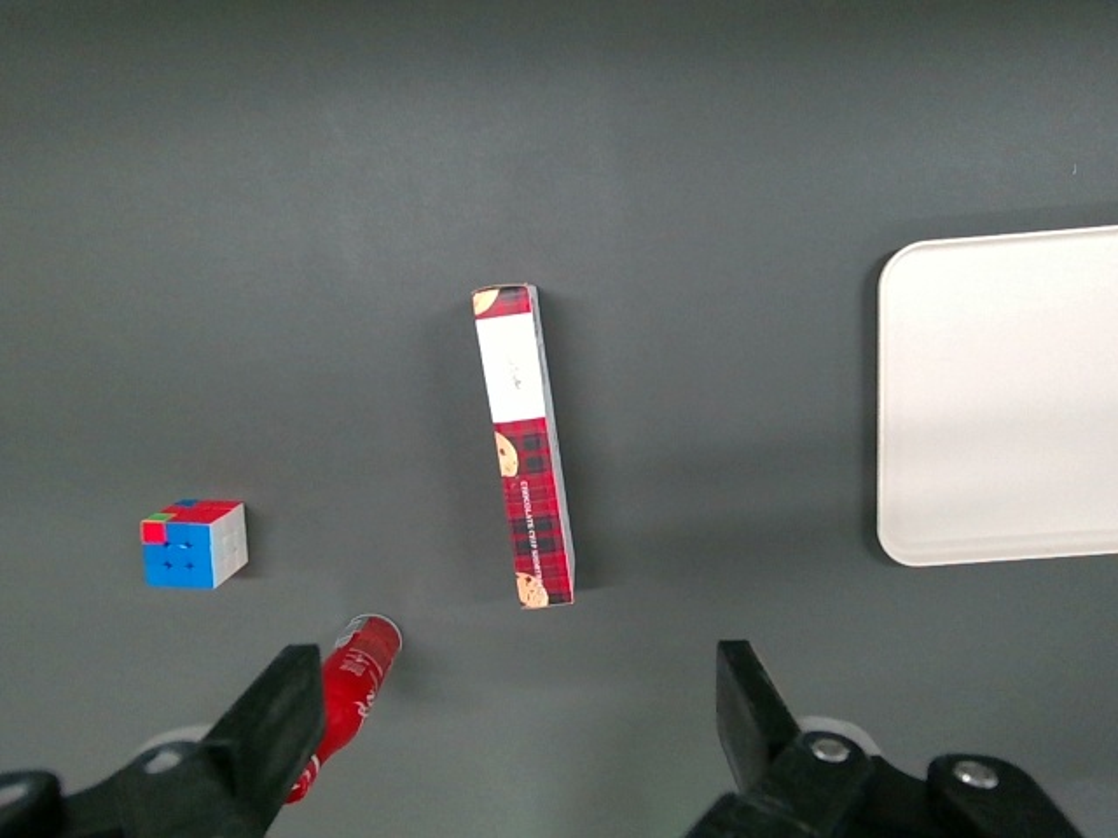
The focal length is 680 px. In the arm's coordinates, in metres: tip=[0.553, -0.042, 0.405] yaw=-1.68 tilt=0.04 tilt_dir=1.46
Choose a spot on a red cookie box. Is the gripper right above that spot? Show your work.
Red cookie box: at (526, 446)
Where the gripper would land: (563, 412)
Offset right in the picture ≈ -0.024 m
Offset up in the picture ≈ -0.012 m
Picture right, in the arm's axes = (cos(yaw), sin(yaw)) = (cos(-1.68), sin(-1.68)) = (-0.109, -0.994)
Picture up, in the arm's axes = (-sin(yaw), cos(yaw)) = (0.994, -0.109)
Move = offset right · picture right + offset up · picture up = -0.024 · (-0.109, -0.994) + (-0.012) · (0.994, -0.109) = (-0.009, 0.025) m
Target = tip + move = (0.553, -0.042) + (-0.009, 0.025) = (0.544, -0.017) m
Distance to move = √((-0.009)² + 0.025²) = 0.027 m
Lined up (within 0.02 m)? 0.027 ≥ 0.02, so no
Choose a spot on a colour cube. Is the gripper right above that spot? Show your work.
Colour cube: at (194, 543)
Where the gripper would land: (563, 412)
Offset right in the picture ≈ -0.284 m
Offset up in the picture ≈ -0.092 m
Picture right, in the arm's axes = (cos(yaw), sin(yaw)) = (cos(-1.68), sin(-1.68)) = (-0.109, -0.994)
Picture up, in the arm's axes = (-sin(yaw), cos(yaw)) = (0.994, -0.109)
Move = offset right · picture right + offset up · picture up = -0.284 · (-0.109, -0.994) + (-0.092) · (0.994, -0.109) = (-0.060, 0.292) m
Target = tip + move = (0.553, -0.042) + (-0.060, 0.292) = (0.493, 0.250) m
Distance to move = √((-0.060)² + 0.292²) = 0.298 m
Lined up (within 0.02 m)? 0.298 ≥ 0.02, so no
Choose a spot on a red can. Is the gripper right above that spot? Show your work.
Red can: at (353, 686)
Where the gripper would land: (563, 412)
Offset right in the picture ≈ -0.150 m
Offset up in the picture ≈ -0.183 m
Picture right, in the arm's axes = (cos(yaw), sin(yaw)) = (cos(-1.68), sin(-1.68)) = (-0.109, -0.994)
Picture up, in the arm's axes = (-sin(yaw), cos(yaw)) = (0.994, -0.109)
Move = offset right · picture right + offset up · picture up = -0.150 · (-0.109, -0.994) + (-0.183) · (0.994, -0.109) = (-0.166, 0.169) m
Target = tip + move = (0.553, -0.042) + (-0.166, 0.169) = (0.387, 0.127) m
Distance to move = √((-0.166)² + 0.169²) = 0.237 m
Lined up (within 0.02 m)? 0.237 ≥ 0.02, so no
